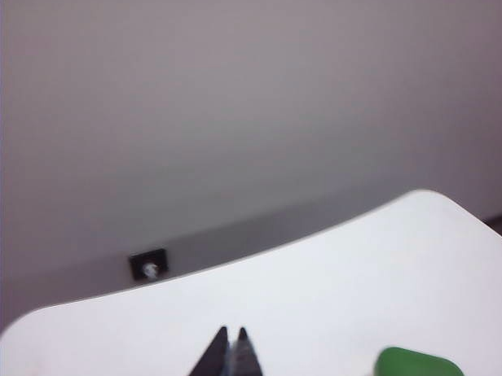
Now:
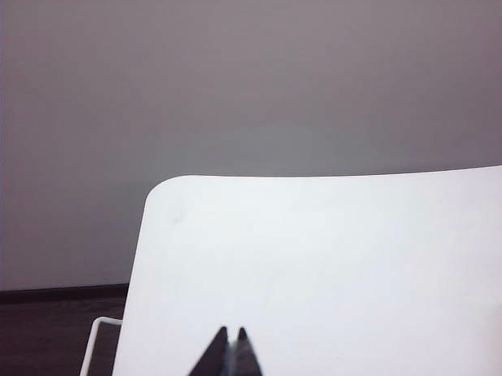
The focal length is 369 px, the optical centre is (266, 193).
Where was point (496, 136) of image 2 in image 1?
[337, 171]
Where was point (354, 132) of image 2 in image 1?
[217, 189]
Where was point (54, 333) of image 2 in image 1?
out of view
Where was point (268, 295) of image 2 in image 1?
out of view
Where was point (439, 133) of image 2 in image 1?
[291, 177]
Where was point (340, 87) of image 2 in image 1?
[194, 154]
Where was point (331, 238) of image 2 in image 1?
[199, 352]
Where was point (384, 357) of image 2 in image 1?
out of view
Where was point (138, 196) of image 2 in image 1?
out of view
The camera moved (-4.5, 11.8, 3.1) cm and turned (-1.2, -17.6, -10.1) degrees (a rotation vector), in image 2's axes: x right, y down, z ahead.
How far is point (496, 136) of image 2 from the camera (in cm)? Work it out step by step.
Same point in image 1: (337, 171)
Lens distortion: small
Corrected for the turn = (337, 171) rotated by (1.2, 17.6, 10.1) degrees = (470, 185)
Shift in y = 185 − 136 = 49 px
Pixels from centre = 185 − 193 = -8 px
Depth = (focal length × move down − pixels from centre × move ahead) / shift = (369 × 11.8 − (-8) × 3.1) / 49 = (4354.2 − (-24.8)) / 49 = 4379 / 49 = 89.4 cm
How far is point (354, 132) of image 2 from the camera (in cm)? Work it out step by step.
Same point in image 1: (217, 189)
Lens distortion: small
Corrected for the turn = (217, 189) rotated by (1.2, 17.6, 10.1) degrees = (333, 183)
Shift in y = 183 − 132 = 51 px
Pixels from centre = 183 − 193 = -10 px
Depth = (focal length × move down − pixels from centre × move ahead) / shift = (369 × 11.8 − (-10) × 3.1) / 51 = (4354.2 − (-31)) / 51 = 4385.2 / 51 = 86.0 cm
